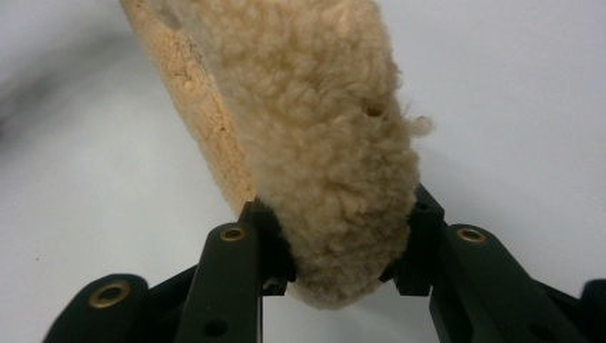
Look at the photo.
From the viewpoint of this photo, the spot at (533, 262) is 152 millimeters away.
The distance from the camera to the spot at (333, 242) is 73 millimeters.
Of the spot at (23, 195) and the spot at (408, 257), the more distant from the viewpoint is the spot at (23, 195).
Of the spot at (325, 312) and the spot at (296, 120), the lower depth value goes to the spot at (296, 120).
